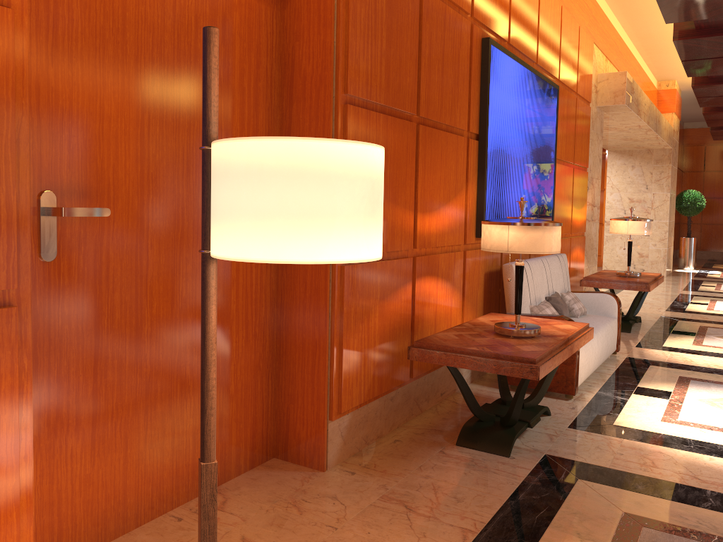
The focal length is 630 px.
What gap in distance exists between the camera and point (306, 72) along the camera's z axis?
10.2 feet

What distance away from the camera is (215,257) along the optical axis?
103 cm

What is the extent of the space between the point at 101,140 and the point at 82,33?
0.38m

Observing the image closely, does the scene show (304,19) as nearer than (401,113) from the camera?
Yes

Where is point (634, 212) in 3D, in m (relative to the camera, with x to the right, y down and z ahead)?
(5.99, -0.75, 13.74)

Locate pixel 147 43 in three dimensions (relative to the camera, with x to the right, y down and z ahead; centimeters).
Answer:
(-85, -81, 249)

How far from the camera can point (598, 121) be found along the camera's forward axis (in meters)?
8.40

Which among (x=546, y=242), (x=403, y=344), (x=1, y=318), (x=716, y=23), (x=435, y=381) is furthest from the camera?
(x=716, y=23)

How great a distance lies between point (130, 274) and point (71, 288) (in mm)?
256

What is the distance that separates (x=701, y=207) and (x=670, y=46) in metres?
5.84

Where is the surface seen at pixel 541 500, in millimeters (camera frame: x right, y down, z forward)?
(832, 1175, 2886)

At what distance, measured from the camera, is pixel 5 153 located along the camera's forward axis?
1.67 meters

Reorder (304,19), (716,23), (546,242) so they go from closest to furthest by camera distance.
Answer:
(304,19) < (546,242) < (716,23)

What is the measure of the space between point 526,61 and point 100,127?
4187 millimetres

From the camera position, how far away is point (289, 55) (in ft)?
10.3

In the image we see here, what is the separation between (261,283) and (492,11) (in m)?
2.90

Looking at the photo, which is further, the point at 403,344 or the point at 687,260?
the point at 687,260

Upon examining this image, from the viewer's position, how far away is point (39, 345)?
2.17 metres

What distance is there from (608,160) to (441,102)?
11.2 m

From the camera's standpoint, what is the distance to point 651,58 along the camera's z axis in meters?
11.4

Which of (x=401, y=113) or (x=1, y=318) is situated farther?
(x=401, y=113)

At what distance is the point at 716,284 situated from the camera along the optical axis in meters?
12.1

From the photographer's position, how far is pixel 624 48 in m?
9.71
